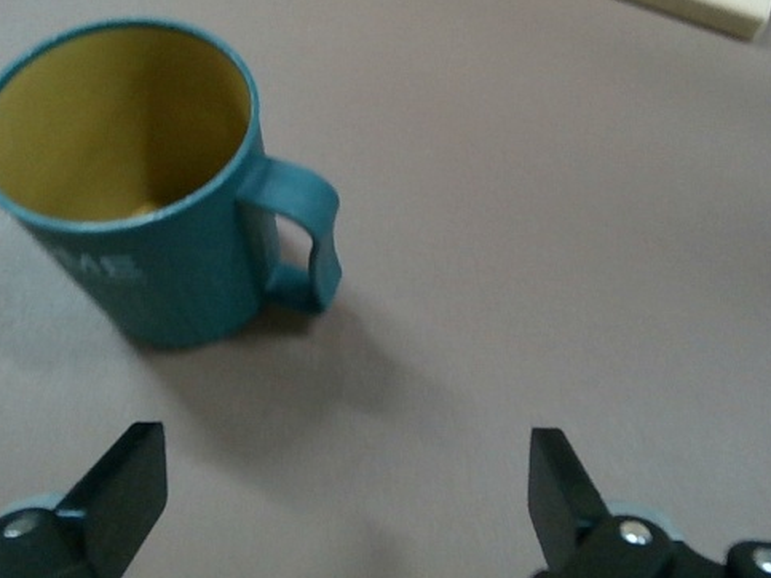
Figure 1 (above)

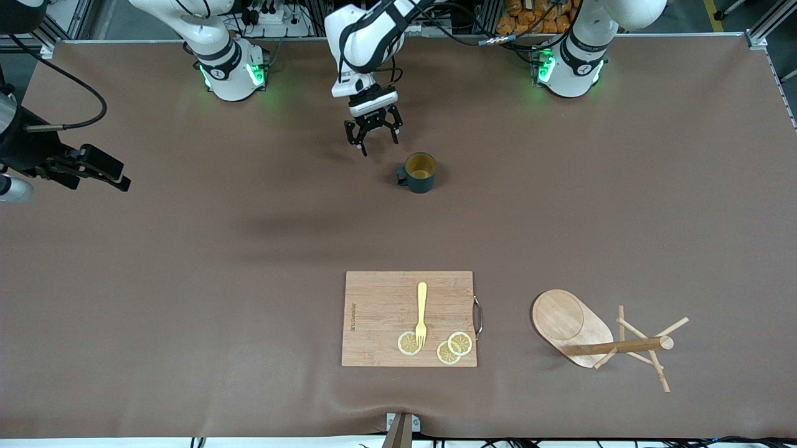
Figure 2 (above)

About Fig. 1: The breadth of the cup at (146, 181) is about 3.2 inches.
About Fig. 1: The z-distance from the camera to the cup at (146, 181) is 10.4 inches.
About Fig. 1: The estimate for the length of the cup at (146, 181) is 5.1 inches.
